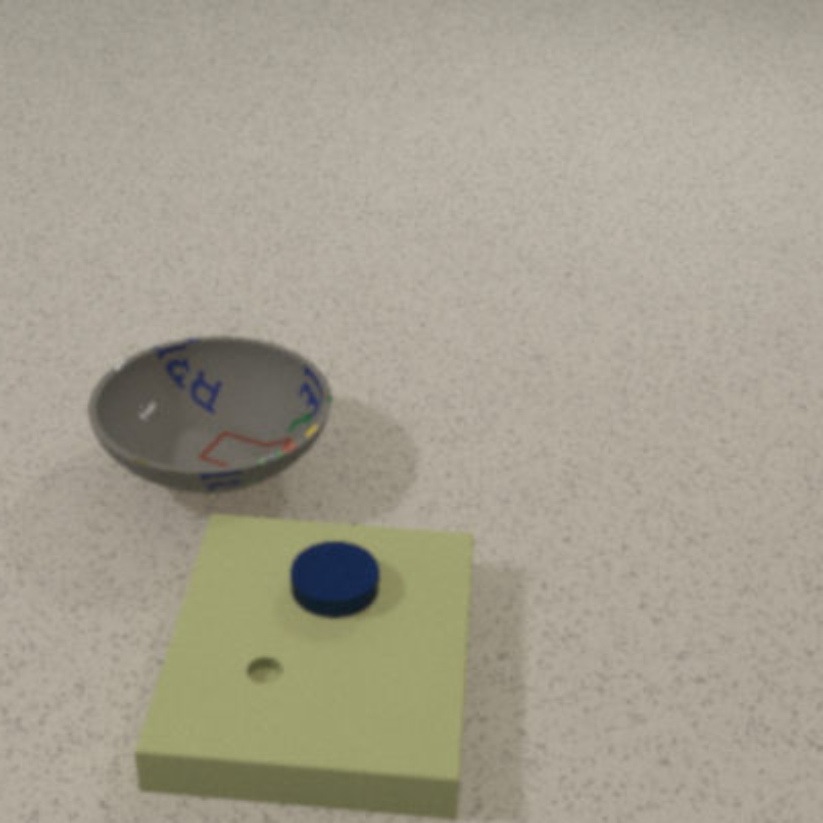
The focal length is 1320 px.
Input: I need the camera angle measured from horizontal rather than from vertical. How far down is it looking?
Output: about 35°
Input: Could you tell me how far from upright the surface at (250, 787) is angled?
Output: about 0°
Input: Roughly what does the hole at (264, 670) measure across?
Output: about 11 mm
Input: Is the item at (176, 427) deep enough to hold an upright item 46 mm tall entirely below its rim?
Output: no
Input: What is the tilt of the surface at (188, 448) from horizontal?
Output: about 0°
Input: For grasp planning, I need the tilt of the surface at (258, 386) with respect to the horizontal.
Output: about 46°
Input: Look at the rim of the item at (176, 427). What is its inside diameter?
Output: about 83 mm
